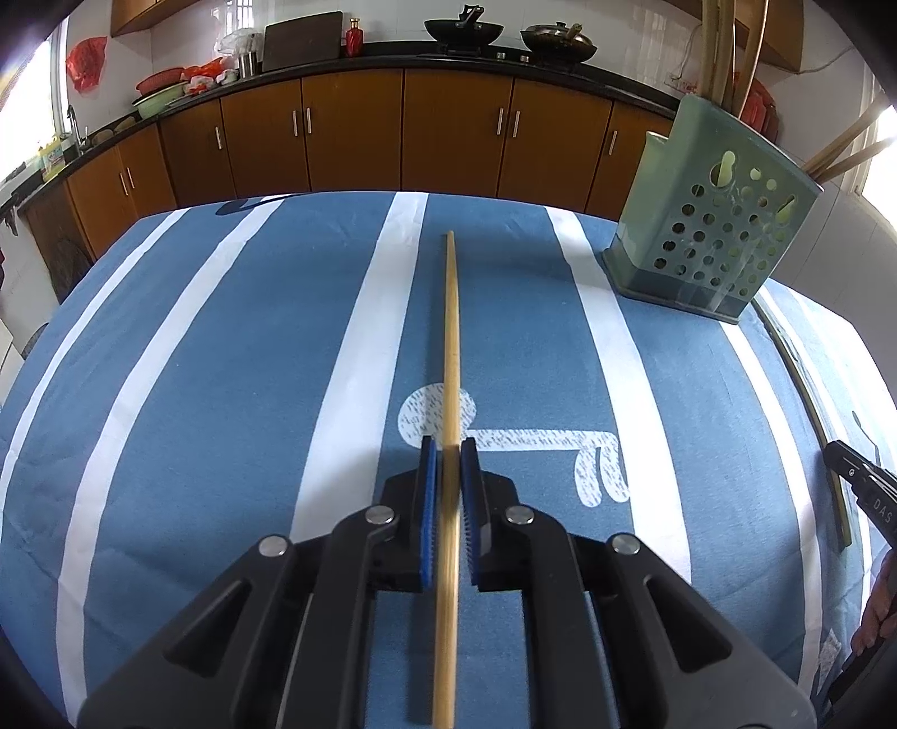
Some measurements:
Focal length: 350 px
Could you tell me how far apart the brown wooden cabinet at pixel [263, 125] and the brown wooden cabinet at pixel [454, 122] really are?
Somewhere around 735 mm.

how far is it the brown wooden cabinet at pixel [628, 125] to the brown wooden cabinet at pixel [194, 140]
1743 mm

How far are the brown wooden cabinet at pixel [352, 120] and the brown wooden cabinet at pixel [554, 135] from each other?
Just about 731 mm.

